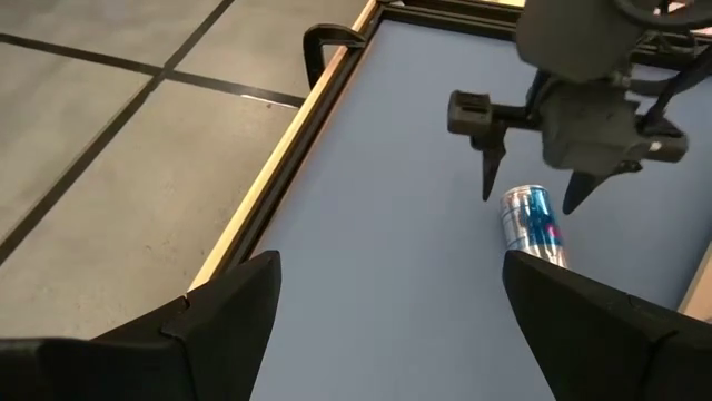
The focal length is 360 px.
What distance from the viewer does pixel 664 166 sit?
1.463 feet

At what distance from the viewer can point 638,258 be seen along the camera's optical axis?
386 mm

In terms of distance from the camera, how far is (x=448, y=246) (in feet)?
1.342

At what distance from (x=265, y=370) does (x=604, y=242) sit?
387 mm

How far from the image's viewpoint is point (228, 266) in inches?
15.45

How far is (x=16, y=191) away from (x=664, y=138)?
1.909m

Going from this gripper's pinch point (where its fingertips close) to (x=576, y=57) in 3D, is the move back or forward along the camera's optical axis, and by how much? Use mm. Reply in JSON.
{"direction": "forward", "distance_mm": 98}

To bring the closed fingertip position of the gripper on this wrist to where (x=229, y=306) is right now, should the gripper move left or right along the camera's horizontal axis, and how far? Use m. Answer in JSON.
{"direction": "left", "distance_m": 0.036}

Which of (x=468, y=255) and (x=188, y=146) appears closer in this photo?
(x=468, y=255)

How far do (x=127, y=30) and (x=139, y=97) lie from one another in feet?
1.833

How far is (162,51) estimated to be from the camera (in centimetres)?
179.7

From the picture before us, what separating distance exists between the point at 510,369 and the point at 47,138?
6.327 feet

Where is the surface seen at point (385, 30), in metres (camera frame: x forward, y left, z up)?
(0.601, -0.043, 0.291)

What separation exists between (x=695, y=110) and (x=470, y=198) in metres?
0.347

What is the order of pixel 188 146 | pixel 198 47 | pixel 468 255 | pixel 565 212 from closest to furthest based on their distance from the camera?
pixel 565 212 < pixel 468 255 < pixel 188 146 < pixel 198 47

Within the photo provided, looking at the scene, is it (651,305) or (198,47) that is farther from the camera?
(198,47)

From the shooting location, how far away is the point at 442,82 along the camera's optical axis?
53.3 cm

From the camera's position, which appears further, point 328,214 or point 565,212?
point 328,214

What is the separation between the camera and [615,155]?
0.251 m

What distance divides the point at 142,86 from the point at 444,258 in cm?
179.8

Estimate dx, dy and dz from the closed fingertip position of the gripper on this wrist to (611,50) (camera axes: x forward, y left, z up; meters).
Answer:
(0.088, -0.130, 0.104)

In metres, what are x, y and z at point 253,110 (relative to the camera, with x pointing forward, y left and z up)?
(1.559, 0.464, 0.406)

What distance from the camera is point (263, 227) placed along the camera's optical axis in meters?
0.425

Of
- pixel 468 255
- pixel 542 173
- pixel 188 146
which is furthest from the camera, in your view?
pixel 188 146

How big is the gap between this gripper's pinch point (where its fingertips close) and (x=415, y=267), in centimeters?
29.8

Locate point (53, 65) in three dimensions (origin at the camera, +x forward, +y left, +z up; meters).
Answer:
(1.757, 1.511, 0.687)

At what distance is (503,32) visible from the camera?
0.566 meters
